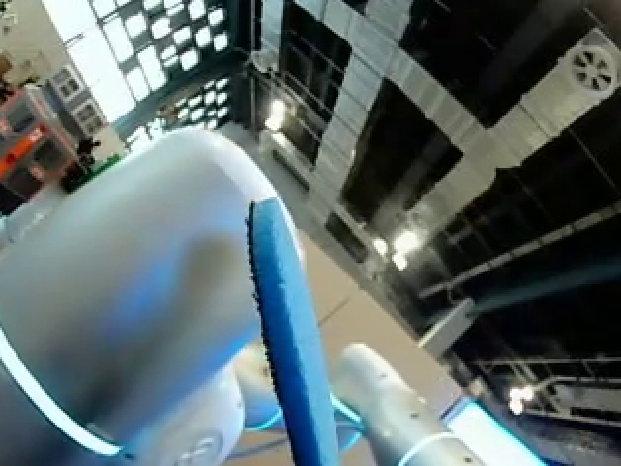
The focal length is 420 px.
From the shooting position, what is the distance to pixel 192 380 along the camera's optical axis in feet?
0.482

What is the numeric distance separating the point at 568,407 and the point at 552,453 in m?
1.487

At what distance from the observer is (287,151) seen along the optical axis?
8934 millimetres

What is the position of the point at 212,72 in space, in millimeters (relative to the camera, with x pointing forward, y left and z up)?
(8344, 2065, 3520)

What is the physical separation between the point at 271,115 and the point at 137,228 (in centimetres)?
914.2

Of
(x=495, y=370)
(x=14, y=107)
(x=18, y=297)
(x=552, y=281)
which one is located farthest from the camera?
(x=495, y=370)

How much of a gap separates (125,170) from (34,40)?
7844 mm

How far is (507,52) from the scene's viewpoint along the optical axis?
12.951ft

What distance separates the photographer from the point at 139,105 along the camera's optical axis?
7.518 metres

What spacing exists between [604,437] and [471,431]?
20.499ft

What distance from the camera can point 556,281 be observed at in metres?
4.685

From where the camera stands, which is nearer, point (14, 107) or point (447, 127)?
point (14, 107)

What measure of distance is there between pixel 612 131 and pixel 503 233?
2.439 metres

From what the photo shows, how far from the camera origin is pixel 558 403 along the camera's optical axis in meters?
6.141

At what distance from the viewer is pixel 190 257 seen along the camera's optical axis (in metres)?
0.142

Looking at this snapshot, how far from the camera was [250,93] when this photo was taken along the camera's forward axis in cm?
916.6

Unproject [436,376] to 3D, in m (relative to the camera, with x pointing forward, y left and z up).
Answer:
(1.993, -0.650, -0.722)

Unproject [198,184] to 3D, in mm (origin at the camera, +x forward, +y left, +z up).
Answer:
(150, 41, 19)

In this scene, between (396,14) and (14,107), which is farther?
(396,14)

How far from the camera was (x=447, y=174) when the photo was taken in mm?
5767

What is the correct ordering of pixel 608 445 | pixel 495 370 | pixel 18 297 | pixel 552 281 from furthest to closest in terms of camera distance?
pixel 495 370 → pixel 608 445 → pixel 552 281 → pixel 18 297

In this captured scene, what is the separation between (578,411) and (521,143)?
4923mm
